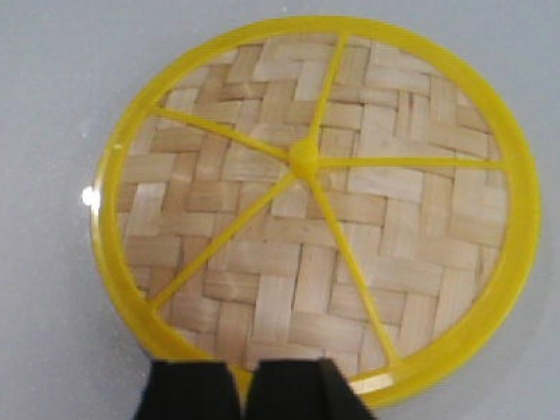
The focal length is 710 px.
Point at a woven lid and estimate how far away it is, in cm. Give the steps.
Position in the image: (316, 187)
Edges: (98, 176), (536, 233)
Size in the image = sqrt((536 - 98)**2 + (233 - 176)**2) = 442 px
True size ~ 21.5 cm
Depth = focal length * true size / size in the image = 710 * 21.5 / 442 = 34.5 cm
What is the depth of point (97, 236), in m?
0.354
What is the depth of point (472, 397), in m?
0.322
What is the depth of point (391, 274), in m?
0.319
